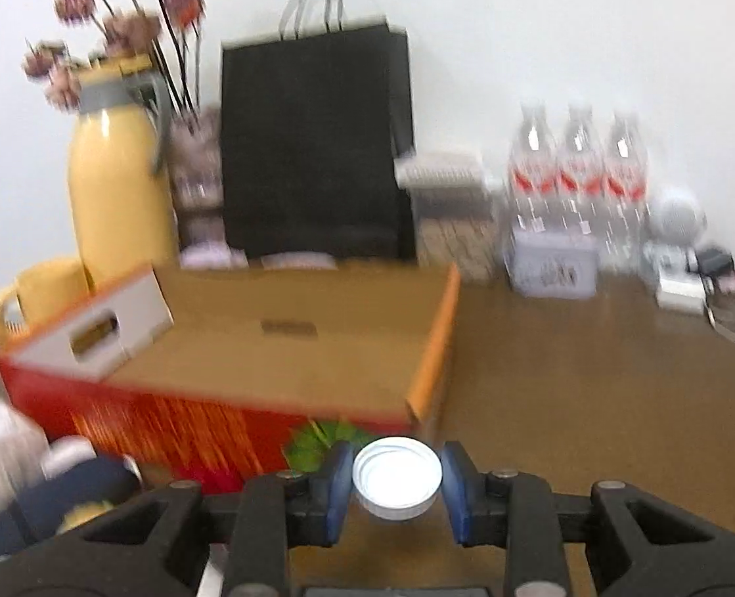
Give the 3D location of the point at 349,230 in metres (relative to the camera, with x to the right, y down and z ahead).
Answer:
(-0.023, -0.085, 0.612)

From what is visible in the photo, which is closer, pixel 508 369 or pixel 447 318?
pixel 447 318

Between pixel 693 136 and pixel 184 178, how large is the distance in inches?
27.63

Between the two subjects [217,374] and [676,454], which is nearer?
[676,454]

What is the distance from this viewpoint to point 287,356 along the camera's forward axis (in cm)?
42.4

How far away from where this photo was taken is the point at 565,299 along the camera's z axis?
51.8 centimetres

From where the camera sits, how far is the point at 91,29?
0.74m

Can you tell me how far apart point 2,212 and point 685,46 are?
144.5cm

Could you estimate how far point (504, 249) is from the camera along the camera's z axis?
0.58m

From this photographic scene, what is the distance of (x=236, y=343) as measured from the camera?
1.484 feet

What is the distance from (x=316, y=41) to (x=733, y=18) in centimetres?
56.7

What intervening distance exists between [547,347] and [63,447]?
0.40 m

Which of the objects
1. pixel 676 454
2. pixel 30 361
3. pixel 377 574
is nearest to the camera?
pixel 377 574

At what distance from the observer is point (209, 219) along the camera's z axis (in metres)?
0.68

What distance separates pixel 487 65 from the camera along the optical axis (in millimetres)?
592

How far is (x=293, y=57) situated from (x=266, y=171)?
0.15 m

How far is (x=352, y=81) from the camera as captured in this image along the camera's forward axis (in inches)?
21.54

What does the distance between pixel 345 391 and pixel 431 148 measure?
0.41m

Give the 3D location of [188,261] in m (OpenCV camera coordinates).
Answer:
(-0.206, -0.045, 0.539)

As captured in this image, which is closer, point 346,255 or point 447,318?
point 447,318

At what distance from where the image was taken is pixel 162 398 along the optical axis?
0.25 meters

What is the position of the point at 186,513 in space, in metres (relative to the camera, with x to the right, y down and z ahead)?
(-0.033, 0.037, 0.076)

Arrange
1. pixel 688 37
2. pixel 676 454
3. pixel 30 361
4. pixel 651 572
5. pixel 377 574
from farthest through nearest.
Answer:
pixel 688 37 > pixel 30 361 > pixel 676 454 > pixel 377 574 > pixel 651 572
